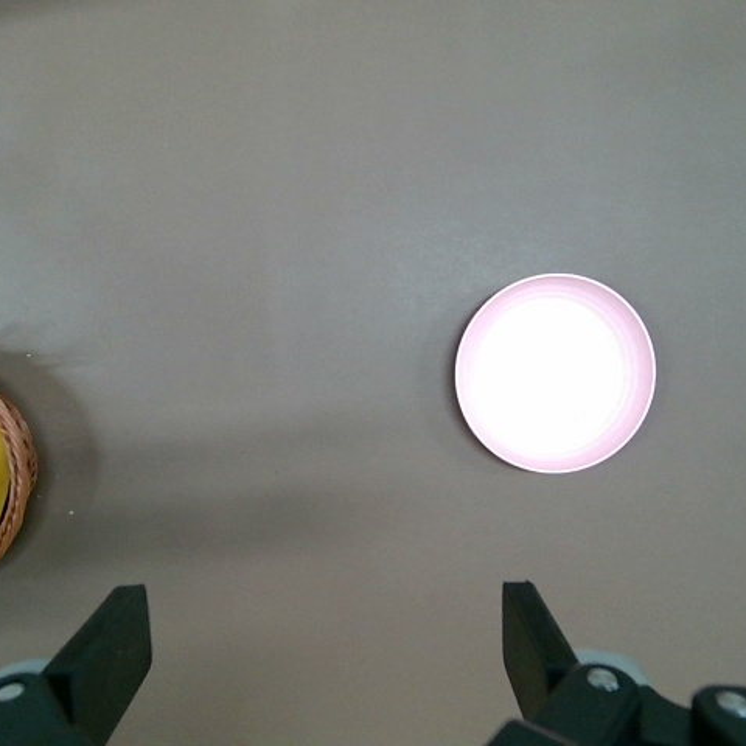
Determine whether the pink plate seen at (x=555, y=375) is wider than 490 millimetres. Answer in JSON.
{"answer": false}

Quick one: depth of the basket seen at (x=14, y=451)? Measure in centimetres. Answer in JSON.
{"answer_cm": 56.1}

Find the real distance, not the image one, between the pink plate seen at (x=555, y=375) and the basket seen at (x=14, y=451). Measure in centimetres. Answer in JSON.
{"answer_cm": 52.8}

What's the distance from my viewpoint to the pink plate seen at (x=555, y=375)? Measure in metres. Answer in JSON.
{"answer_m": 0.606}

